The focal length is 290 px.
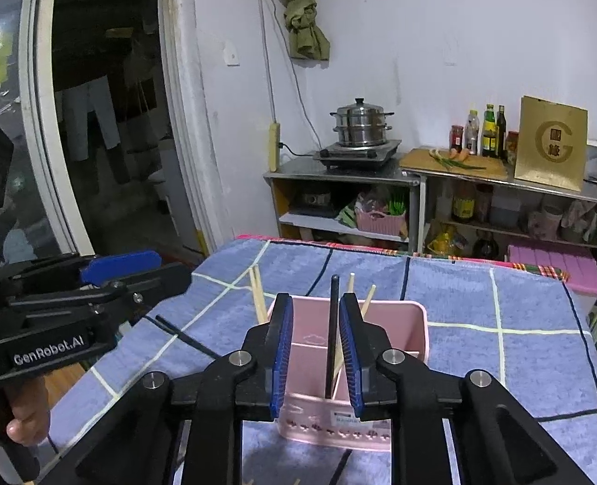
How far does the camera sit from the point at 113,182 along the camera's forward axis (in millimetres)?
2699

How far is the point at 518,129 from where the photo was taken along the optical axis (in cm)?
101.7

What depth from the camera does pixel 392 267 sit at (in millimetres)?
513

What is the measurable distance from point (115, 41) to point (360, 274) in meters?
3.139

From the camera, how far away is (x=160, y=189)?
2405 millimetres

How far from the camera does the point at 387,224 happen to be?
1190 mm

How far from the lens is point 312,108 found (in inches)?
62.85

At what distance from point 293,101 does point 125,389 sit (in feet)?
4.916

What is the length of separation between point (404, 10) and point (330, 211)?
116.7 cm

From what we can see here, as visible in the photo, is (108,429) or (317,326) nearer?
(108,429)

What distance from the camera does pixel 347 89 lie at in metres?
1.431

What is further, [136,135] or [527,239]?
[136,135]

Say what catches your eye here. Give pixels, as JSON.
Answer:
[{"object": "black chopstick", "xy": [332, 333]}, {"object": "pink plastic divided utensil holder", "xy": [390, 324]}]

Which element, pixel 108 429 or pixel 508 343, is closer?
pixel 108 429

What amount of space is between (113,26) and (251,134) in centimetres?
232.9

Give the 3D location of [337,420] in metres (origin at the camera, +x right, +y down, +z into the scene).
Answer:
(0.033, 0.162, 0.224)

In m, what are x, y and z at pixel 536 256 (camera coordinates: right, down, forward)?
(1.095, 0.077, 0.991)

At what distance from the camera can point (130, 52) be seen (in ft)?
6.893
